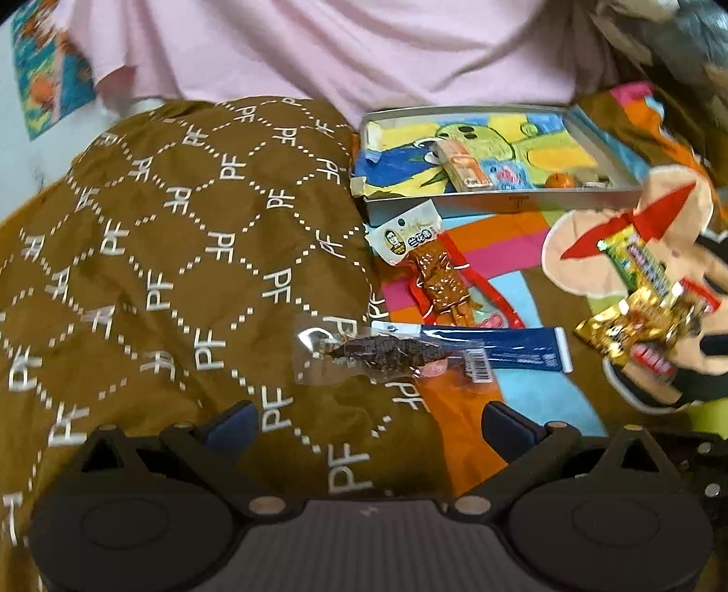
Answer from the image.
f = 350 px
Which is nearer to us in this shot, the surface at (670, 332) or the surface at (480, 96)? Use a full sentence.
Measured from the camera, the closer of the surface at (670, 332) and the surface at (480, 96) is the surface at (670, 332).

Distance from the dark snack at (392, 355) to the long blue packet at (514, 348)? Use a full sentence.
Taking depth into account, the long blue packet at (514, 348) and the dark snack at (392, 355) are 0.11m apart.

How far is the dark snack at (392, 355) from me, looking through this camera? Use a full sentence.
The distance between the lens and the dark snack at (392, 355) is 0.24m.

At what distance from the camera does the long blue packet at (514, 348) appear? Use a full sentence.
The depth of the long blue packet at (514, 348) is 0.27m.

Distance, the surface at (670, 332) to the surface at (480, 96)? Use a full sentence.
In the real scene, the surface at (670, 332) and the surface at (480, 96) are separated by 0.46m, point to point.

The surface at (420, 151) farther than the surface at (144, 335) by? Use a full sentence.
The surface at (420, 151) is farther from the camera than the surface at (144, 335) by 0.24m.

